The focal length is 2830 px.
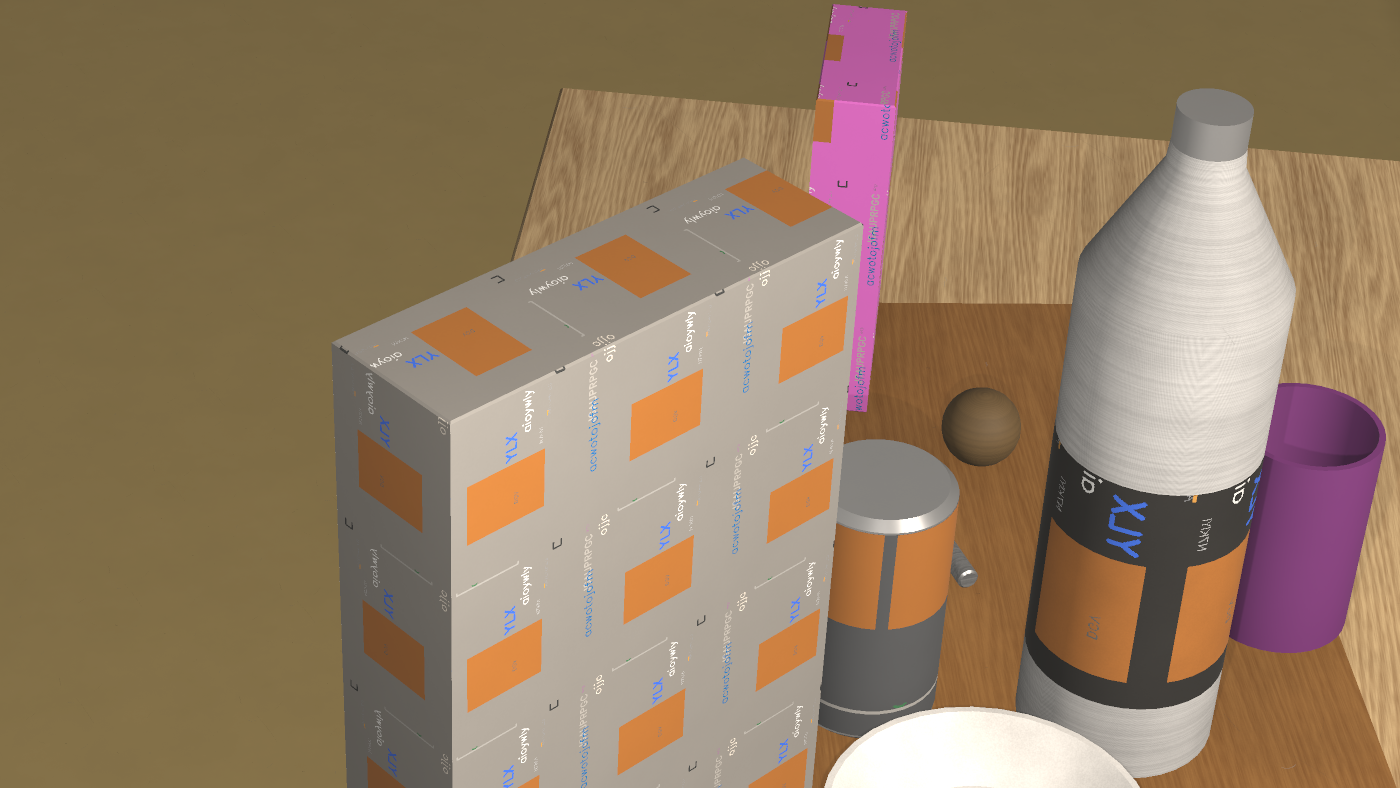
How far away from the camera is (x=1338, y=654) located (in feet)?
4.330

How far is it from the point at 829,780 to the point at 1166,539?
0.575 ft

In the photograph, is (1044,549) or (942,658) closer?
(1044,549)

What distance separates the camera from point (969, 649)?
1311 millimetres

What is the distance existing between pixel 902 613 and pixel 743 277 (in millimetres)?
285

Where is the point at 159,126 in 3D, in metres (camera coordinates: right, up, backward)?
(-0.613, 0.304, -3.216)

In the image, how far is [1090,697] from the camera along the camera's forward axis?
1.223 m

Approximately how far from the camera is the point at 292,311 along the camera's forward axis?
2917 millimetres

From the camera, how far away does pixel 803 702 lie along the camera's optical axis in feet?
3.689

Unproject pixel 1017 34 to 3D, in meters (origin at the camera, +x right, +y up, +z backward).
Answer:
(0.392, 0.444, -3.497)

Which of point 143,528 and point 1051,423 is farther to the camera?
point 143,528

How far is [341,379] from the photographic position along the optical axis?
0.933 m

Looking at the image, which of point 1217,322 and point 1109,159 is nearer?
point 1217,322

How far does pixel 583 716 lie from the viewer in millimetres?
1020

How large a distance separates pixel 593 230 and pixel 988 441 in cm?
45.7

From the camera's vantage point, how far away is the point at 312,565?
2576 mm

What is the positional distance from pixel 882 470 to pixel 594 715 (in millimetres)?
239
